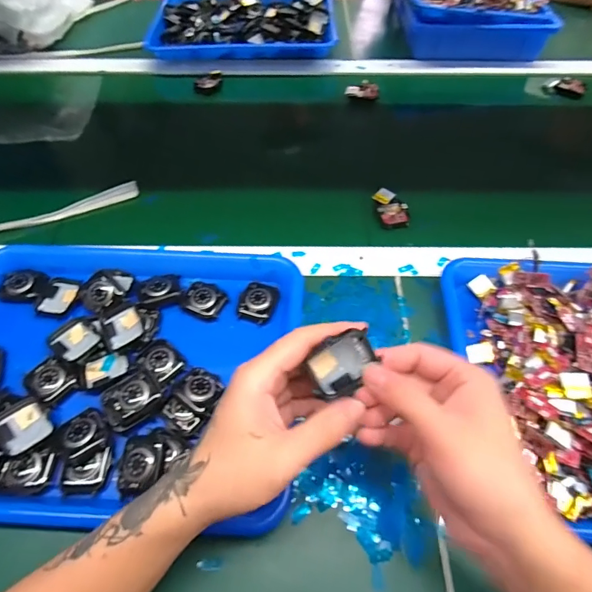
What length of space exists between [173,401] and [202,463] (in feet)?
0.412

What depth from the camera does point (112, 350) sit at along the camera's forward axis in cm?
38.2

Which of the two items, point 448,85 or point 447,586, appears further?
point 448,85

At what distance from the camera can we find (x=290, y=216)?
2.196 ft

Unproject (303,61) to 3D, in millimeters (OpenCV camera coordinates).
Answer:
(12, -407, 691)

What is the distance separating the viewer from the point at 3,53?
711mm

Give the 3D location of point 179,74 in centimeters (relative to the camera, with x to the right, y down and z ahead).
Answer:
(-20.0, -38.0, 68.6)

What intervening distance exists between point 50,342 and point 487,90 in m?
0.815

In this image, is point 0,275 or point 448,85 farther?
point 448,85

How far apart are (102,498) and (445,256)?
39.6 cm

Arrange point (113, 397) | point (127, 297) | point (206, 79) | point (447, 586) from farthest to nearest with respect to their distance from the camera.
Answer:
point (206, 79), point (127, 297), point (113, 397), point (447, 586)

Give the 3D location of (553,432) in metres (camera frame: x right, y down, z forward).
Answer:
(0.197, 0.104, 0.317)

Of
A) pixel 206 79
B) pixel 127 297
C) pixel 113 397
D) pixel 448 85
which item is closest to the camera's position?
pixel 113 397

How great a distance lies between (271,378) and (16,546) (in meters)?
0.314

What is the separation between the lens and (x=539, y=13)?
0.662 metres

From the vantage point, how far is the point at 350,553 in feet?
1.033

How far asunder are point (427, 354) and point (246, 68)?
607 millimetres

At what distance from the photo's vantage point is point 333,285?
440 millimetres

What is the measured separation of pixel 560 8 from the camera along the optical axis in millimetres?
876

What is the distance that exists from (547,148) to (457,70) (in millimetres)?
684

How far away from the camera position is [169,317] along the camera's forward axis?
1.349ft

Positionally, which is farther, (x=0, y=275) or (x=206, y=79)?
(x=206, y=79)

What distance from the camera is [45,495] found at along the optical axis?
1.073 ft
